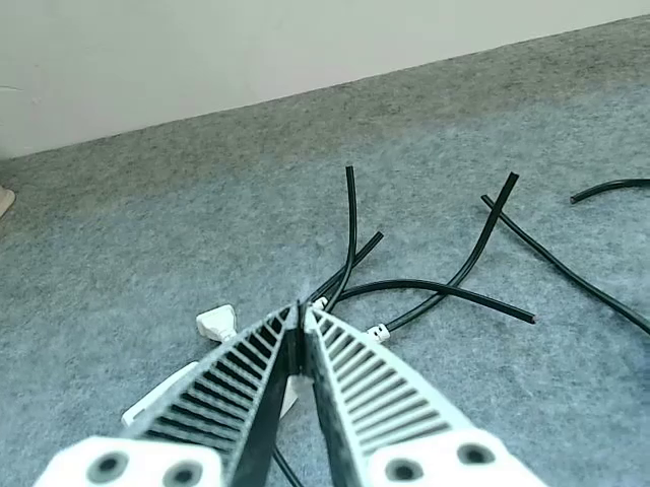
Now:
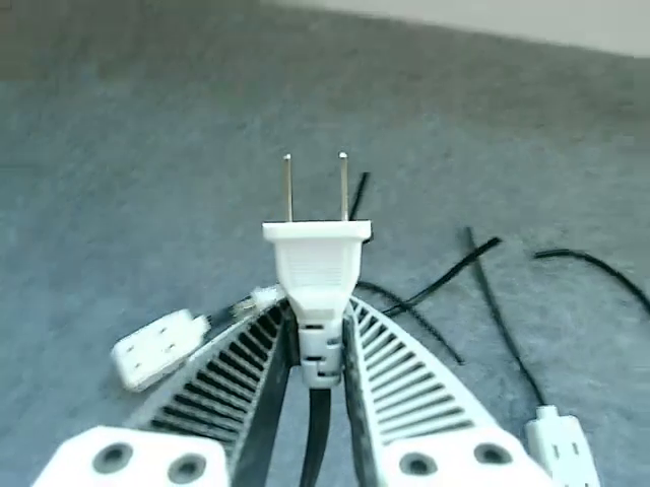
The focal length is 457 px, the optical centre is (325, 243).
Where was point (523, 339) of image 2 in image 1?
[605, 283]
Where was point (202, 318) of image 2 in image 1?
hidden
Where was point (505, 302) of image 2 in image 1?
[565, 253]
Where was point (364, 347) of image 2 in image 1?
on the gripper
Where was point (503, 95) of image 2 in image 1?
[478, 89]
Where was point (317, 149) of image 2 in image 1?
[310, 187]
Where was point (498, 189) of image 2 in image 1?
[506, 158]
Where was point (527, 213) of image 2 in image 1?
[548, 167]
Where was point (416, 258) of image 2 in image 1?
[442, 243]
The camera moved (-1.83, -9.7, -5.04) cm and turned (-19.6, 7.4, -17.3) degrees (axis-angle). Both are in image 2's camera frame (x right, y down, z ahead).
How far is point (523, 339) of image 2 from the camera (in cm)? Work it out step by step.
Match in image 1: (605, 283)
Lens distortion: small
Without the rotation = (605, 283) rotated by (19.6, -7.4, 17.3) degrees = (530, 198)
Disparity in y = 198 - 339 = -141 px
Pixels from centre = 198 - 243 = -45 px
Depth = (focal length × move down - pixels from centre × move ahead) / disparity = (457 × (-9.7) - (-45) × (-5.04)) / (-141) = (-4432.9 - 226.8) / (-141) = -4659.7 / (-141) = 33.0 cm
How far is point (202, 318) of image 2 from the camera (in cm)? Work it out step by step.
Match in image 1: hidden, so can't triangulate
Depth by eye ≈ 32.3 cm
